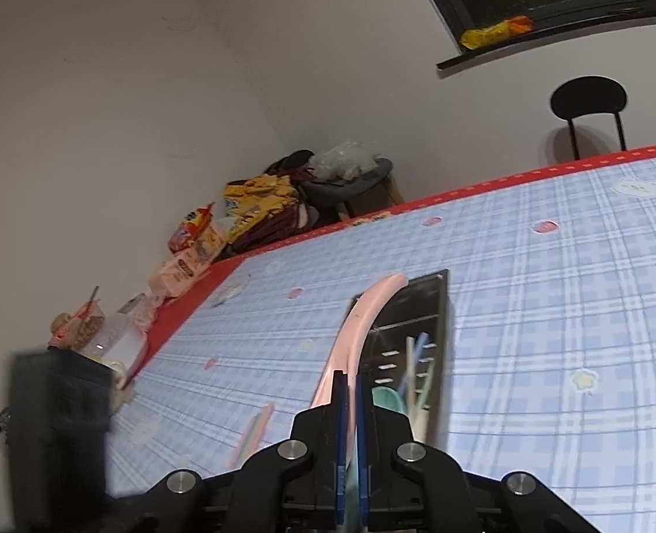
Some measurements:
**Between the spot at pixel column 225, row 273 and the spot at pixel column 374, row 514, which is at greater depth?**
spot at pixel column 225, row 273

**Ranking the spot at pixel column 638, row 157 and the spot at pixel column 332, row 113 by distance from the camera, which comes out farther?**
spot at pixel column 332, row 113

**Figure out whether the spot at pixel column 223, row 384 or the spot at pixel column 142, row 267 is nearer the camera.**
spot at pixel column 223, row 384

**How far away does the spot at pixel column 280, row 188 sit from the point where this was shot? Measure in centimeters. Roughly is fine.**
120

**Please give distance of the spot at pixel column 374, row 514 from the spot at pixel column 280, row 188. Measure in centimeters. Roughly is fine.**
119

**Say how far the spot at pixel column 142, row 267 is from the spot at pixel column 225, row 273. Measure in centimeters. Roughly is fine.**
34

